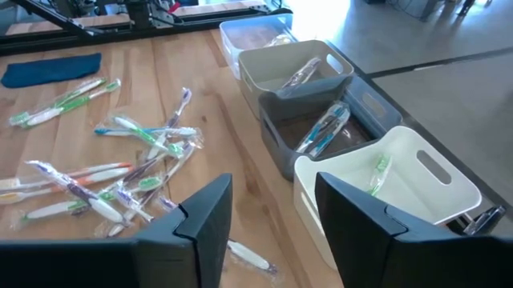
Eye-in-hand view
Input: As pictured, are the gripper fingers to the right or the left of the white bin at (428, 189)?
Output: left
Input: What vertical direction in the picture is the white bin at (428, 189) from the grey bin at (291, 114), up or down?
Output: down
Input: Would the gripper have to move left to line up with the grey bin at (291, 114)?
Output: no
